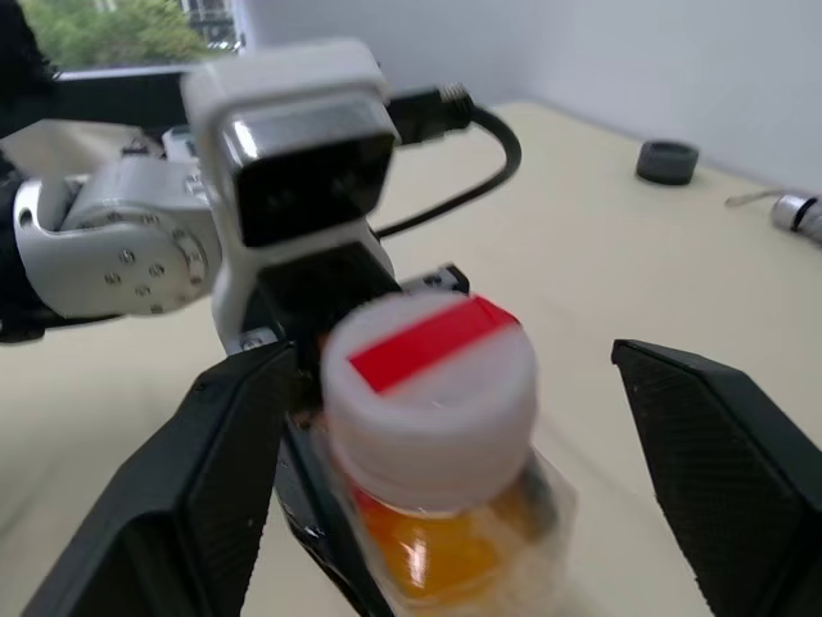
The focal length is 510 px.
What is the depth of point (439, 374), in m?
0.10
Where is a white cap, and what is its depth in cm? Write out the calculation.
Position in the image: (438, 442)
Edge pixels: (325, 401), (536, 401)
Span in pixels = 536 - 325 = 211 px
Actual span ≈ 4.0 cm
Depth = focal length · actual span / span in pixels = 510 · 4.0 / 211 = 9.7 cm
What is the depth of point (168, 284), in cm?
21.7
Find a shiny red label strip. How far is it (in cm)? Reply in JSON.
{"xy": [409, 352], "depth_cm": 9.8}
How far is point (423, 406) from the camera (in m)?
0.09
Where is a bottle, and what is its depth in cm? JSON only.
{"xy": [452, 372], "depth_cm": 9.6}
